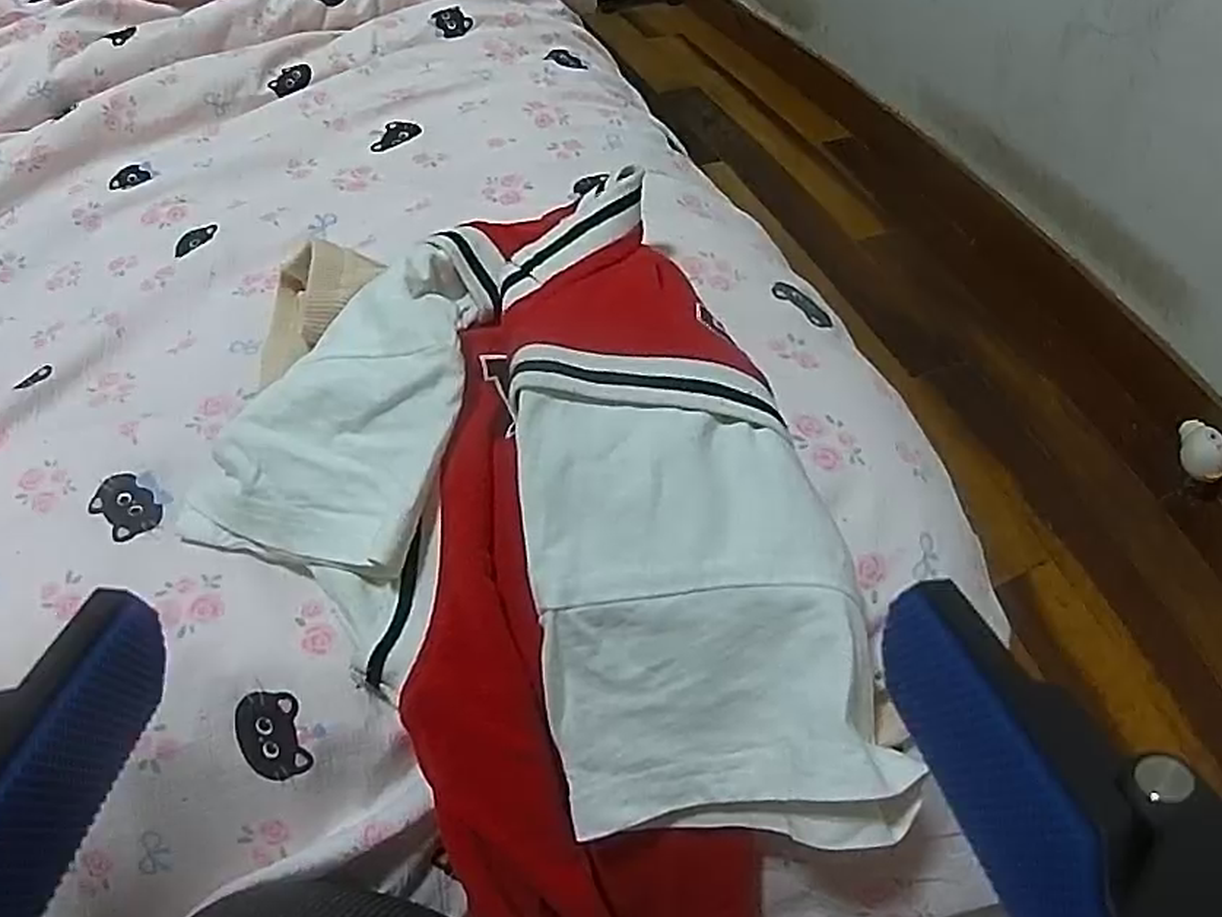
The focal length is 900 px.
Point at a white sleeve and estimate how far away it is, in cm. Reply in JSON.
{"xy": [324, 470], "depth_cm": 30.2}
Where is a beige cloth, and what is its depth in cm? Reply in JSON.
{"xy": [324, 279], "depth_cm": 36.0}
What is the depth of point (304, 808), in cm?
27.3
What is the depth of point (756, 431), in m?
0.283
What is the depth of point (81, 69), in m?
0.573
